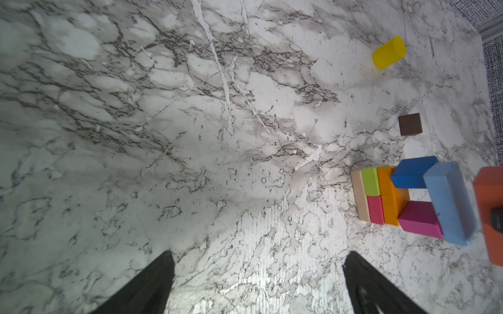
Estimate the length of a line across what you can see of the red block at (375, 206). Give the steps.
Physical span ≈ 2.9 cm
Edge pixels: (374, 196), (378, 223)
Apparent span = √((378 - 374)² + (223 - 196)²) = 27 px
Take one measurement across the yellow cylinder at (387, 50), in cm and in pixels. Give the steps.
Physical span ≈ 3.0 cm
Edge pixels: (383, 44), (395, 62)
Apparent span = √((395 - 383)² + (62 - 44)²) = 22 px
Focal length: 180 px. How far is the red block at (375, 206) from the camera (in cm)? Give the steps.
Depth = focal length · physical span / apparent span = 180 · 2.9 / 27 = 19.3 cm
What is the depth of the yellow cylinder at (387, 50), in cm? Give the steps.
Depth = focal length · physical span / apparent span = 180 · 3.0 / 22 = 24.5 cm
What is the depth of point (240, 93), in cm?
17.3
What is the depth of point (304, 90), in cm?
20.7
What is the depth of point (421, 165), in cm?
17.0
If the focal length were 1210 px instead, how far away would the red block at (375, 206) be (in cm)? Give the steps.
Depth = focal length · physical span / apparent span = 1210 · 2.9 / 27 = 130.0 cm
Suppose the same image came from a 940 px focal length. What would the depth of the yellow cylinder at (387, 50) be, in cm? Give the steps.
Depth = focal length · physical span / apparent span = 940 · 3.0 / 22 = 128.2 cm
